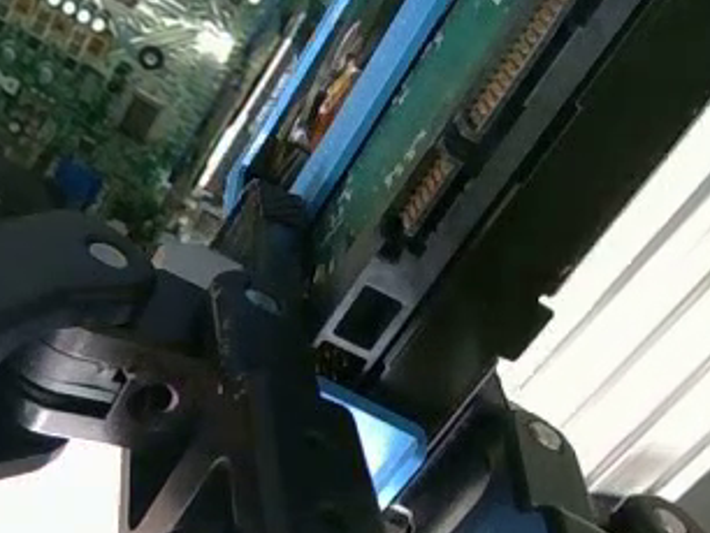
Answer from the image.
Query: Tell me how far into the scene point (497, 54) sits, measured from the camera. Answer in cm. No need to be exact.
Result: 12 cm
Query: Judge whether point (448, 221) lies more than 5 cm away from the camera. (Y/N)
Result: Y
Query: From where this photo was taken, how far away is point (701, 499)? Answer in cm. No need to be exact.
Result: 66 cm
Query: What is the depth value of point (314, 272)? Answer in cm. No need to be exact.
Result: 14 cm
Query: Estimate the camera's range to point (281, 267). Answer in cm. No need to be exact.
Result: 13 cm
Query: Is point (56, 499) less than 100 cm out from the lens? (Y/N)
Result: Y
